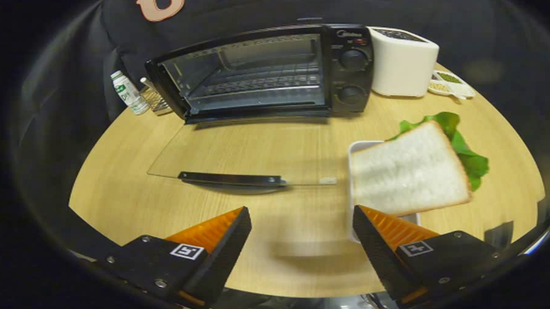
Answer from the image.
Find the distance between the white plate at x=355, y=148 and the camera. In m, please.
About 0.234 m.
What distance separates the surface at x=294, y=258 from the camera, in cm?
It's about 20.0 cm away.
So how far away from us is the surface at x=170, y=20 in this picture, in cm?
Approximately 52.8 cm.
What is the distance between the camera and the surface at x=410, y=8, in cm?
Somewhere near 38.4 cm.
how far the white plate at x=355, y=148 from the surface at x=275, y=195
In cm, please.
roughly 12.4 cm
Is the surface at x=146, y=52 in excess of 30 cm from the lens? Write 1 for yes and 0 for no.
1
